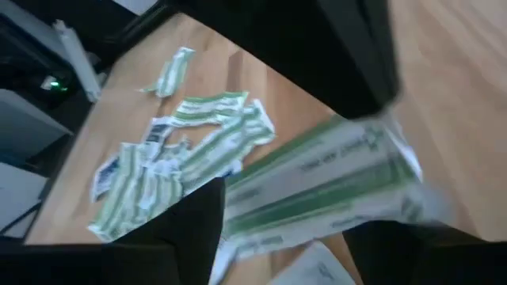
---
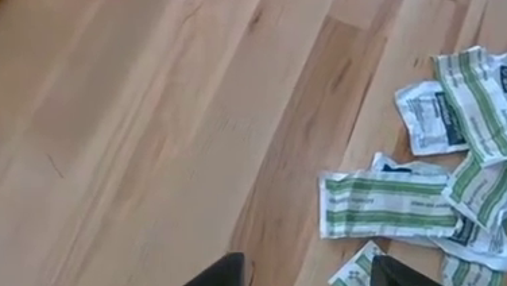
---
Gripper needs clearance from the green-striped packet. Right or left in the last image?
left

